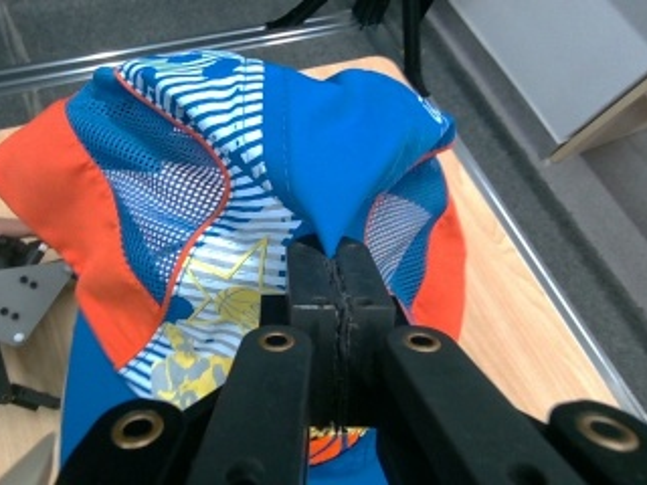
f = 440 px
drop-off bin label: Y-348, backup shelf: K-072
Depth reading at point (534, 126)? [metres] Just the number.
1.51

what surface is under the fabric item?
a light wood-look tabletop

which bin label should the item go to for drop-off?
The drop-off bin label is Y-348.

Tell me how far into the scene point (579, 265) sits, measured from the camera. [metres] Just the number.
1.40

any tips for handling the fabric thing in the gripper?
Keep a firm pinch on the solid cloth and lift slowly so the mesh panels don't snag.

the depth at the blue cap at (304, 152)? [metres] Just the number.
0.12

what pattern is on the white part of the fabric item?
It has blue and white stripes with yellow drawings printed over them.

